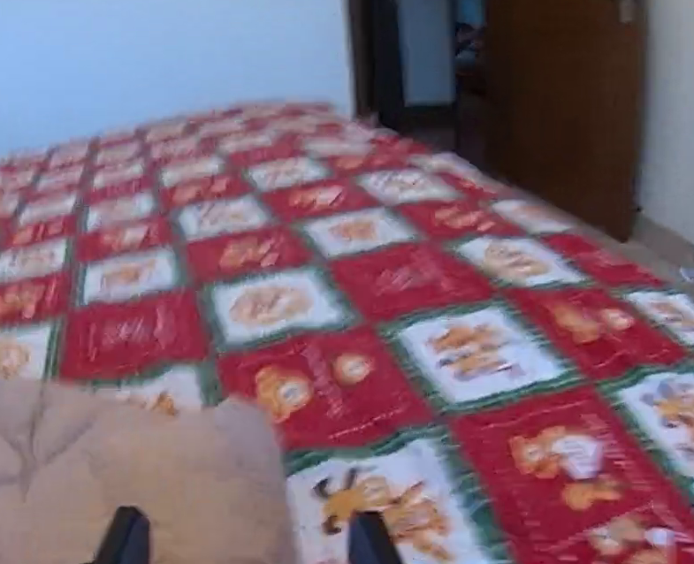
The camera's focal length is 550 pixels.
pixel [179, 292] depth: 38.6 cm
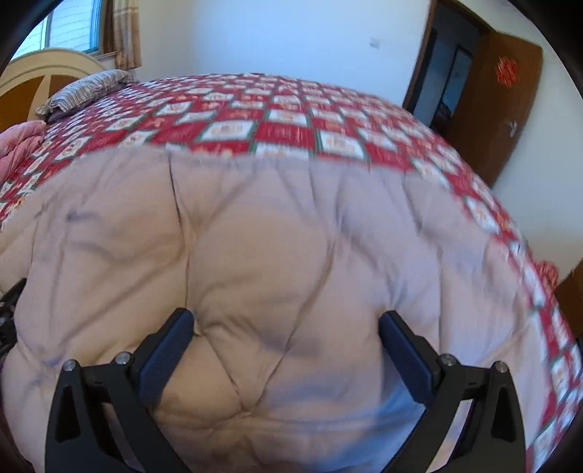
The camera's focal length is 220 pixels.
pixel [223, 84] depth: 64.7 cm
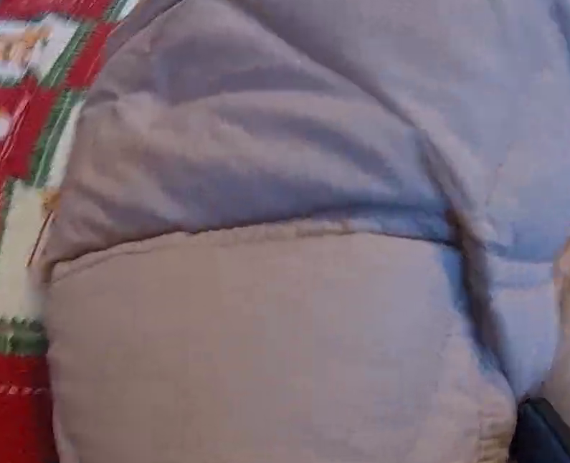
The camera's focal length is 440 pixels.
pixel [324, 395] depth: 6.8 cm
